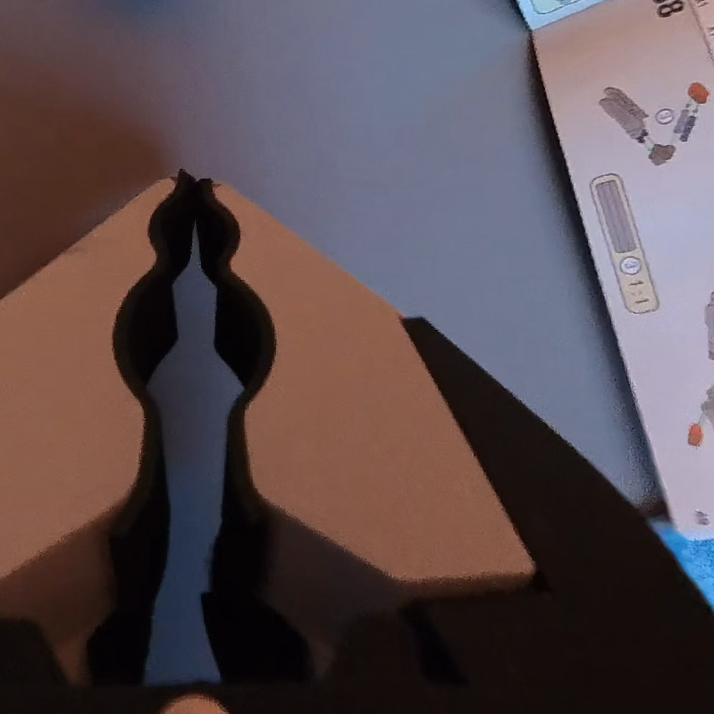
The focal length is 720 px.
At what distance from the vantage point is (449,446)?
84mm

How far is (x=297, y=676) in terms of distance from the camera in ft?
0.505

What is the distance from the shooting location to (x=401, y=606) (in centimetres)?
7.0

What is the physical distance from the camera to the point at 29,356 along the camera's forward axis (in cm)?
8.4

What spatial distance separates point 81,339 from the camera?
87 millimetres

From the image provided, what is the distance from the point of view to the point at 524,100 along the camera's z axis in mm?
265

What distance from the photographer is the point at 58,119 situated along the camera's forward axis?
0.132 meters

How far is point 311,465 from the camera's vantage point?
0.257 feet
